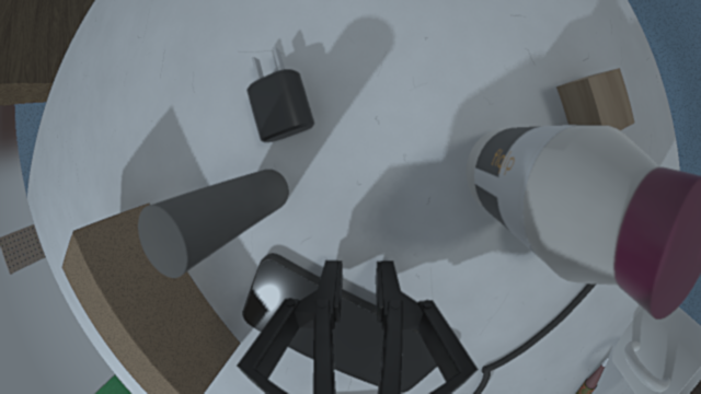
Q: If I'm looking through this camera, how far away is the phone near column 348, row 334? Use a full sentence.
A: From where the picture was taken, the phone near column 348, row 334 is about 152 mm away.
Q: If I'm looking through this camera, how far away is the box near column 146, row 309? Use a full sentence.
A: From where the picture was taken, the box near column 146, row 309 is about 125 mm away.
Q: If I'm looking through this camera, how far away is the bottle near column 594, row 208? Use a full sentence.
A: From where the picture was taken, the bottle near column 594, row 208 is about 39 mm away.
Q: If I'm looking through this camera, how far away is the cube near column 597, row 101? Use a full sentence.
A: From where the picture was taken, the cube near column 597, row 101 is about 79 mm away.
